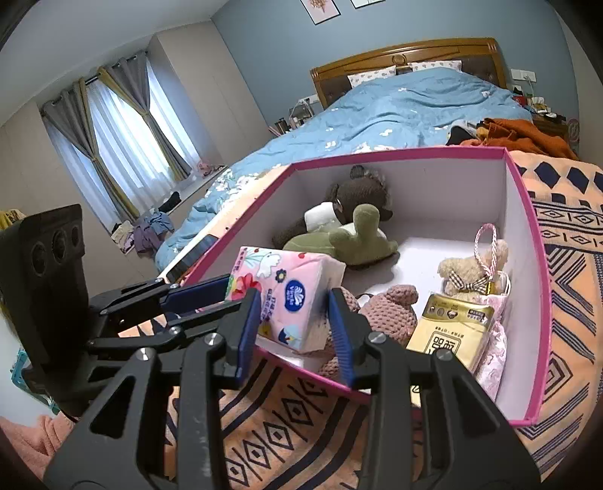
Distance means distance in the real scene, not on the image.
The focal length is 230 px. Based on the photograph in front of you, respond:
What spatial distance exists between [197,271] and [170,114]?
2790 mm

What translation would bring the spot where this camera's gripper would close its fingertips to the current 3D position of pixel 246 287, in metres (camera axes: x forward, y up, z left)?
(0.012, 0.005, 0.030)

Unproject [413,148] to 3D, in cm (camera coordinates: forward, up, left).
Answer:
(21.6, 9.6, -13.4)

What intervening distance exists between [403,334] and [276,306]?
9.2 cm

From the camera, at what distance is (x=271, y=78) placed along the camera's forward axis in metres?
2.215

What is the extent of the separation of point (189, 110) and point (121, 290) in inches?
102.62

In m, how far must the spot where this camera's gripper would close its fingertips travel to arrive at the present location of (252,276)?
0.031

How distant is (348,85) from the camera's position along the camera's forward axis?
173.2cm

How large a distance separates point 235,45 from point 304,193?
2.932 metres

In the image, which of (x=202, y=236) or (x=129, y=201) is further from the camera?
(x=129, y=201)

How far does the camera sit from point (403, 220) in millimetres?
289

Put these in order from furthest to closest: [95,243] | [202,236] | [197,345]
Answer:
1. [95,243]
2. [202,236]
3. [197,345]

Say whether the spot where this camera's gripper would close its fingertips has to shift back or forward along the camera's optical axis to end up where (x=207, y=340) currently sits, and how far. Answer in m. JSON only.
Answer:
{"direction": "back", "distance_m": 0.054}

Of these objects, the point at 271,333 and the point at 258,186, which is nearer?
the point at 271,333

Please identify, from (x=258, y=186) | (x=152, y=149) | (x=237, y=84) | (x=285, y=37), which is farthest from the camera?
(x=237, y=84)

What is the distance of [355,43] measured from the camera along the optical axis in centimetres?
147.0

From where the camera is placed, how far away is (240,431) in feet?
0.558

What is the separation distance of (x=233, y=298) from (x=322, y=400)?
13.1 centimetres

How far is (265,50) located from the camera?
6.437 ft

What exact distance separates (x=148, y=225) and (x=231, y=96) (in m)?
1.741

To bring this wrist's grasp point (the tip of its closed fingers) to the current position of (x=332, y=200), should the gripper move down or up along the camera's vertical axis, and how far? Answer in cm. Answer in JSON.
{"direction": "up", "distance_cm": 8.1}

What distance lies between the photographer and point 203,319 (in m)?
0.115

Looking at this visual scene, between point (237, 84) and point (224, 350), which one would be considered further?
point (237, 84)

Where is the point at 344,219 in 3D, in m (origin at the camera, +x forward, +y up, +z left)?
(0.269, 0.020, -0.062)

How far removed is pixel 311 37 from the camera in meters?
1.622

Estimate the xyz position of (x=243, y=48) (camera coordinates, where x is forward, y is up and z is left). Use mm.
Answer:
(2046, 2255, 583)

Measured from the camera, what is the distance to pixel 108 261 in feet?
5.390
